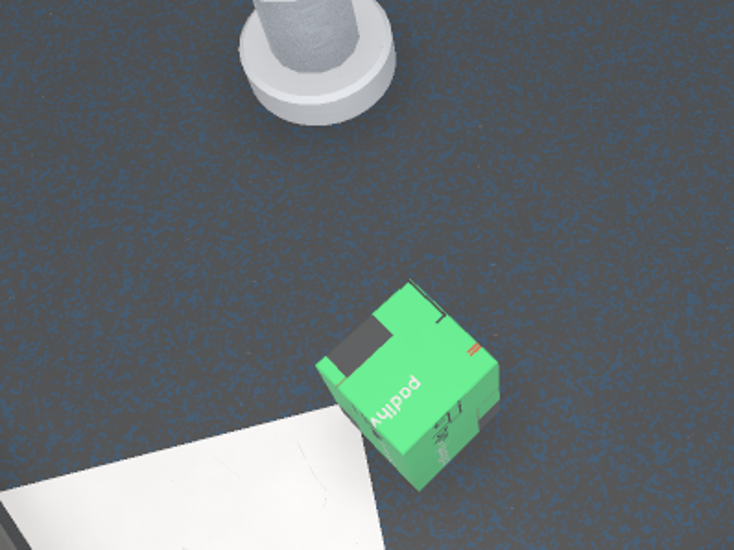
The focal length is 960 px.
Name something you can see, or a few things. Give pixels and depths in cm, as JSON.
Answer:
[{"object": "box", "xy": [414, 382], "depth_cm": 50.3}]

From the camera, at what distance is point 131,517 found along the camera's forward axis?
0.597m

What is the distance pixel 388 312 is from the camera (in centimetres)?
52.0

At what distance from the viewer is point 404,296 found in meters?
0.523

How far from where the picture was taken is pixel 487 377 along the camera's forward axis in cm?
50.8

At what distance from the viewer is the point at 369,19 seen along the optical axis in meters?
0.679

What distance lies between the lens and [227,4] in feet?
2.441

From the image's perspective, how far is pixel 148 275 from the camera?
26.00 inches
